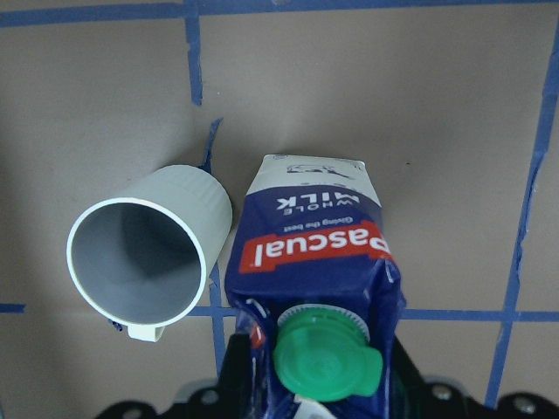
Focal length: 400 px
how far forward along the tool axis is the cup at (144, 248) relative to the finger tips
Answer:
Around 14.8 cm to go.
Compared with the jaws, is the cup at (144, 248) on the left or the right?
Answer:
Left, that's it.
